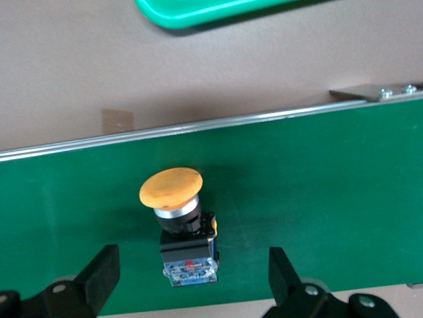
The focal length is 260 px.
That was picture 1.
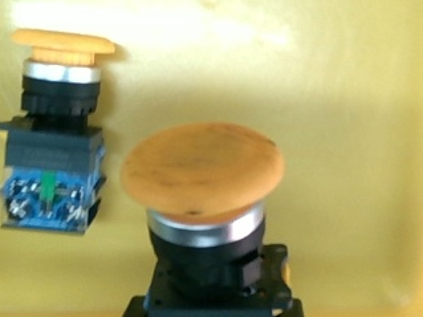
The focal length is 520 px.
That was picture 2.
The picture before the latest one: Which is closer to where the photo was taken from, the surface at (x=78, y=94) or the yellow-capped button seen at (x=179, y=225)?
yellow-capped button seen at (x=179, y=225)
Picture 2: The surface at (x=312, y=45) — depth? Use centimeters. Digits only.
22.7
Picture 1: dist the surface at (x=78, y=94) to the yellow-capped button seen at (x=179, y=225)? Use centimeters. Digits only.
15.5
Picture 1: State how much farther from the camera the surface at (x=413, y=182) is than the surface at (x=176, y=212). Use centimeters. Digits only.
2.6
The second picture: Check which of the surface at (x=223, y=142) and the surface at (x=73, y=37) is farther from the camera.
surface at (x=73, y=37)
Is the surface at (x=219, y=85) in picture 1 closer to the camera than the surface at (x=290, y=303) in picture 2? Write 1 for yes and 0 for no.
0
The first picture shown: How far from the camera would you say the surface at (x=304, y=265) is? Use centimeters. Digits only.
19.5
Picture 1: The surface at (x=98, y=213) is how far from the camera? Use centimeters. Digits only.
18.2
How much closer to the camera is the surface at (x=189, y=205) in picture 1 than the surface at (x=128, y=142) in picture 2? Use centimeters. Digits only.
8.3
